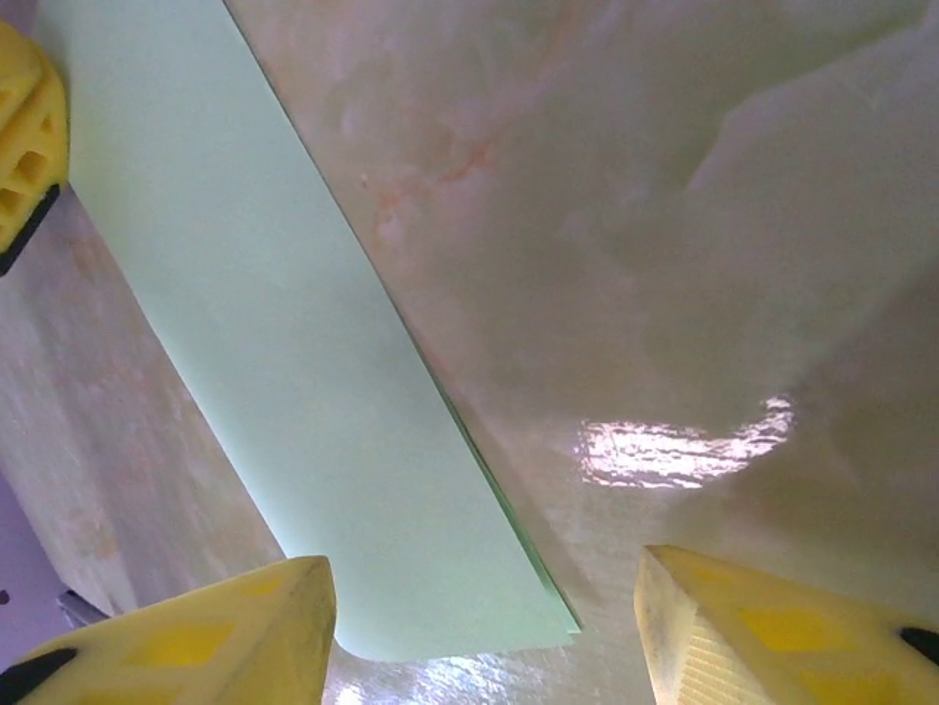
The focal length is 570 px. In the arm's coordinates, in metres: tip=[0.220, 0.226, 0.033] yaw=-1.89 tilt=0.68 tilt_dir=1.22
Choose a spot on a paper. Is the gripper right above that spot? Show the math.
Paper: pixel (245, 268)
Where the gripper would land: (553, 510)
Gap right in the picture: about -0.088 m
Gap up in the picture: about 0.035 m
Picture right, in the arm's axes = (cos(yaw), sin(yaw)) = (cos(-1.89), sin(-1.89)) = (-0.314, -0.949)
Picture up, in the arm's axes = (-sin(yaw), cos(yaw)) = (0.949, -0.314)
Move = gap right * picture right + gap up * picture up = -0.088 * (-0.314, -0.949) + 0.035 * (0.949, -0.314) = (0.061, 0.073) m
Goal = tip + move = (0.220, 0.226) + (0.061, 0.073) = (0.281, 0.299) m
Distance to move = sqrt(0.061^2 + 0.073^2) = 0.095 m
Lined up (within 0.02 m)? 0.095 >= 0.02, so no
